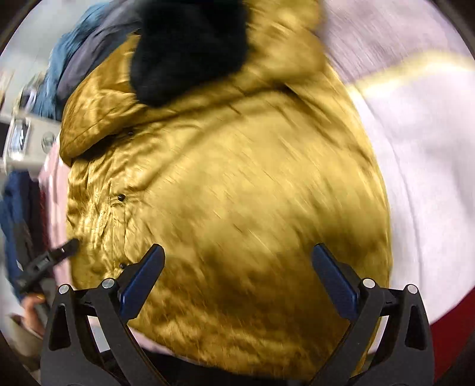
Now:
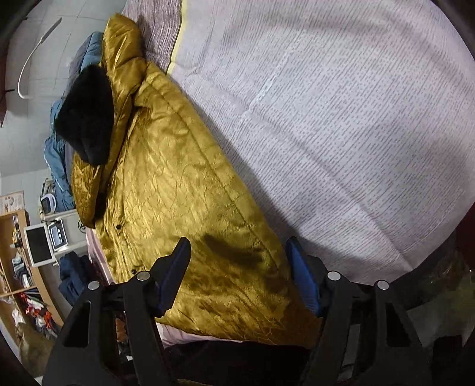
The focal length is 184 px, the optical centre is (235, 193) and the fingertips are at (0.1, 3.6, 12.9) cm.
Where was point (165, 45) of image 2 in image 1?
[353, 62]
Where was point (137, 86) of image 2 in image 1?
[311, 71]
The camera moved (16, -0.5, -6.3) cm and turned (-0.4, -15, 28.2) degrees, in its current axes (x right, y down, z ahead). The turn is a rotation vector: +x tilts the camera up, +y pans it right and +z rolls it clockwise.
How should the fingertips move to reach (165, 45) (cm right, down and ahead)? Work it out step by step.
In image 1: (353, 62)
Lens distortion: too large to triangulate
Estimated depth ≈ 15.6 cm
Right of the camera ≈ -8.5 cm
Down from the camera ≈ -17.9 cm
From the fingertips = (right, down, depth) - fingertips = (-8.5, -17.9, 15.6) - (0.1, 3.6, 12.9) = (-8.6, -21.5, 2.7) cm
Would closing now pinch that exact spot? no
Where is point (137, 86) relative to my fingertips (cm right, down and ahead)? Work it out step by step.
In image 1: (311, 71)
Lens distortion: too large to triangulate
Estimated depth ≈ 17.5 cm
Right of the camera ≈ -12.2 cm
Down from the camera ≈ -13.3 cm
From the fingertips = (right, down, depth) - fingertips = (-12.2, -13.3, 17.5) - (0.1, 3.6, 12.9) = (-12.3, -16.9, 4.6) cm
Would closing now pinch that exact spot? no
